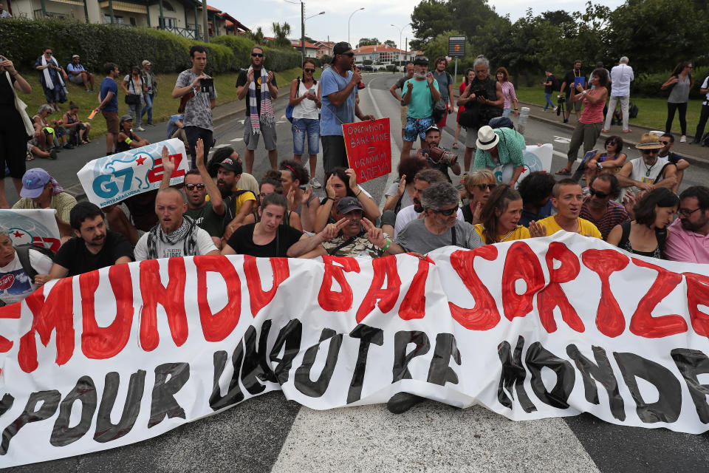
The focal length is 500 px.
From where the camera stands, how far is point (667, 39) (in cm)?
2289

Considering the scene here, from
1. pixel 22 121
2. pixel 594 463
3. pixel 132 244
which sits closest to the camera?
pixel 594 463

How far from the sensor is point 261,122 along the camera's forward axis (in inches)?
322

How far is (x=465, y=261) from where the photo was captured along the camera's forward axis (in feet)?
12.4

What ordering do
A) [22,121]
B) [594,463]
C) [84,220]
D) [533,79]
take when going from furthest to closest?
[533,79] → [22,121] → [84,220] → [594,463]

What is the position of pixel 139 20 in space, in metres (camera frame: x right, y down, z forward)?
(-20.81, -20.96, 48.47)

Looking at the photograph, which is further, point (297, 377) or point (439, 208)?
point (439, 208)

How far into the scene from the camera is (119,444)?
2.79m

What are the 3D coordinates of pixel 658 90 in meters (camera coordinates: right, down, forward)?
(16.59, -7.96, 27.27)

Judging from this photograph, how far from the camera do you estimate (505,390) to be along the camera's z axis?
10.1ft

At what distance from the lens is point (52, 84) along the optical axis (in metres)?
14.9

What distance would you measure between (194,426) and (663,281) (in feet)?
11.1

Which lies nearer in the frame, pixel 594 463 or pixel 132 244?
pixel 594 463

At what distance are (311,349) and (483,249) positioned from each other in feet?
4.92

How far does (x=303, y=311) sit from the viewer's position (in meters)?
3.57

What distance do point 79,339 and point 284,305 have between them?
1400mm

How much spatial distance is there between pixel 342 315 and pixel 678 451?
212 centimetres

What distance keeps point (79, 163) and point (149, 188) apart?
635cm

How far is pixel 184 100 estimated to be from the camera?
304 inches

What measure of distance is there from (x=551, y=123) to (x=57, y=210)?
1685cm

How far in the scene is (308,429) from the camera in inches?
117

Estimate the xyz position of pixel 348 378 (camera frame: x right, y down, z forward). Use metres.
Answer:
(-0.04, 0.92, 3.24)

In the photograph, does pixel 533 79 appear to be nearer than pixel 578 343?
No
